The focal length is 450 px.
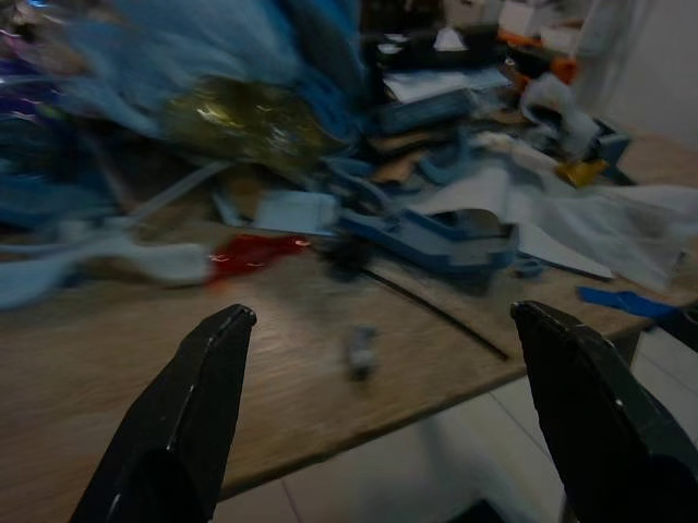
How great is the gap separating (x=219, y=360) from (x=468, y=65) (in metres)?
0.415

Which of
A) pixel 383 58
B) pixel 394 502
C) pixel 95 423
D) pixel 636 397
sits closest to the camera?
pixel 636 397

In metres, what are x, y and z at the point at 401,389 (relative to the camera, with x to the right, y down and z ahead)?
(0.025, 0.066, 0.224)

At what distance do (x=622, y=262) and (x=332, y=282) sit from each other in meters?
0.209

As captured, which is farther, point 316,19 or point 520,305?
point 316,19

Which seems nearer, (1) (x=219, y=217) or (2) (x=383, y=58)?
(1) (x=219, y=217)

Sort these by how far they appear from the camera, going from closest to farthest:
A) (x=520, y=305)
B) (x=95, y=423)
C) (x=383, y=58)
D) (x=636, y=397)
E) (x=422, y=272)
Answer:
1. (x=636, y=397)
2. (x=520, y=305)
3. (x=95, y=423)
4. (x=422, y=272)
5. (x=383, y=58)

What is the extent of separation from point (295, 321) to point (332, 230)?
0.091m

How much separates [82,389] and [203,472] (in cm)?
16.9

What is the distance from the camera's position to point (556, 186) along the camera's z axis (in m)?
0.414

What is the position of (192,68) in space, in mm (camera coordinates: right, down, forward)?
(-108, -129, 297)

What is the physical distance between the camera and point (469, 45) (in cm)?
40.8

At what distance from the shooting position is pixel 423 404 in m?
0.217

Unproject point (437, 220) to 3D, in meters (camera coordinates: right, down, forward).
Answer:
(0.061, -0.028, 0.318)

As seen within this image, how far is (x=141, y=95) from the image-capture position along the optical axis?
0.289 meters

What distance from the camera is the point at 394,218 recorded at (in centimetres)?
31.6

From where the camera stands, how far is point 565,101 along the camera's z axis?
36.6 centimetres

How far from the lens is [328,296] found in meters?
0.275

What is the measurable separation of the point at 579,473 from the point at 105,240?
281 millimetres

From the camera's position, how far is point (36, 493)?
0.555 ft

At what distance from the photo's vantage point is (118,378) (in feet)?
0.701

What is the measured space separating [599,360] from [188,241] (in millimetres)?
272

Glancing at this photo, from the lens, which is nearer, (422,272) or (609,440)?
(609,440)
